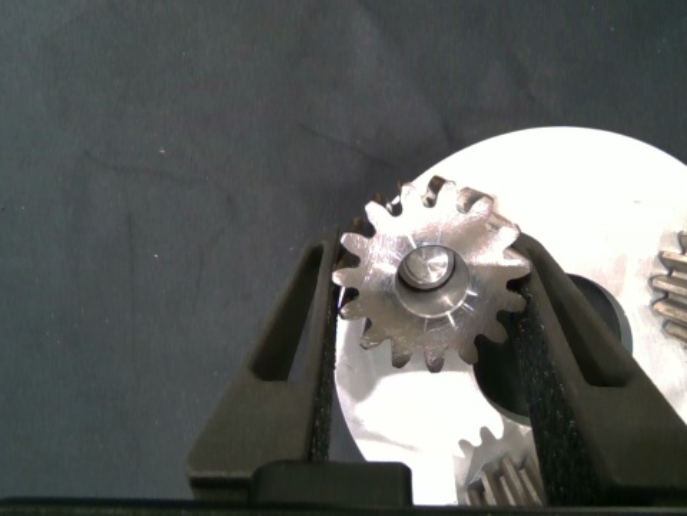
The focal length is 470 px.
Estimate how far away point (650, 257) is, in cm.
15.0
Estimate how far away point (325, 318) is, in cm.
8.9
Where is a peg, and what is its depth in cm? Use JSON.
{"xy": [427, 268], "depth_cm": 11.3}
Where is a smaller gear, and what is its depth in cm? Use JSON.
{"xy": [398, 308], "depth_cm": 10.5}
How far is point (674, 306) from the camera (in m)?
0.147
